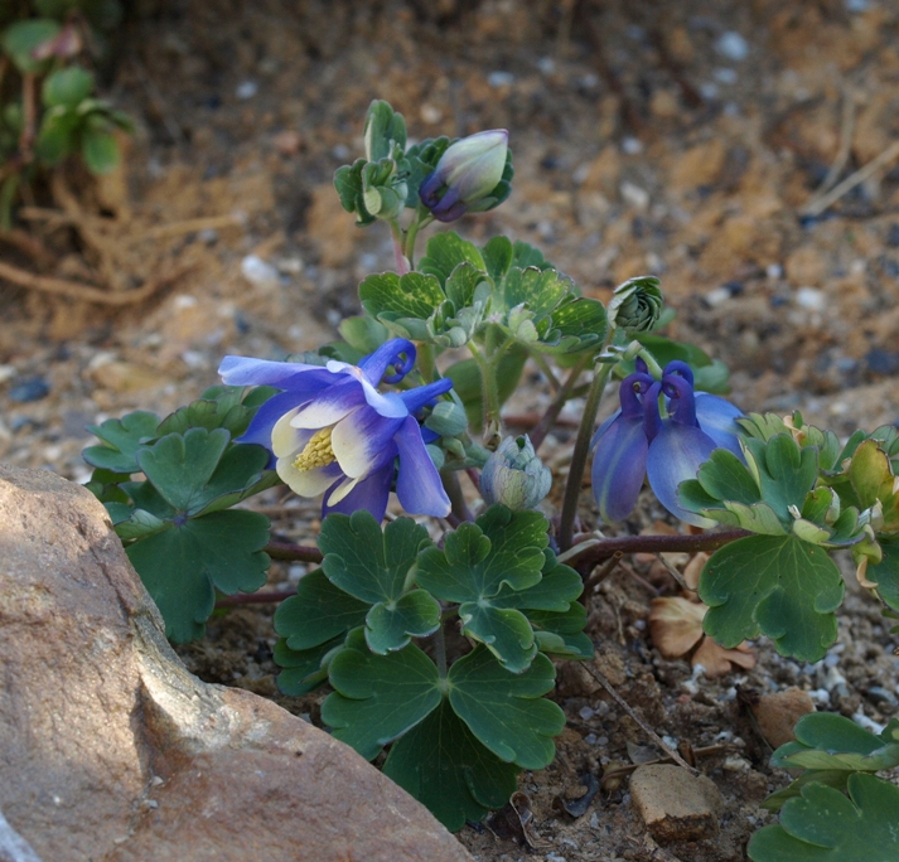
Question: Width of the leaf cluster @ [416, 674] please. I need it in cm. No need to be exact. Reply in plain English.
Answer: The breadth of the leaf cluster @ [416, 674] is about 6 cm.

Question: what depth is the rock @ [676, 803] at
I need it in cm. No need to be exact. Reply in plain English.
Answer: The camera's distance to the rock @ [676, 803] comes out to 30 cm.

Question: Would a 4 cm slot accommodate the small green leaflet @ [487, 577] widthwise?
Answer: Yes.

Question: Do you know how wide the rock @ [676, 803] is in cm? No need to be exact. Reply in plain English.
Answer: In reality, the rock @ [676, 803] is 2 cm wide.

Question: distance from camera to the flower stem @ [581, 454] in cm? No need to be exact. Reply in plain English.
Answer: The photo places the flower stem @ [581, 454] at a depth of 32 cm.

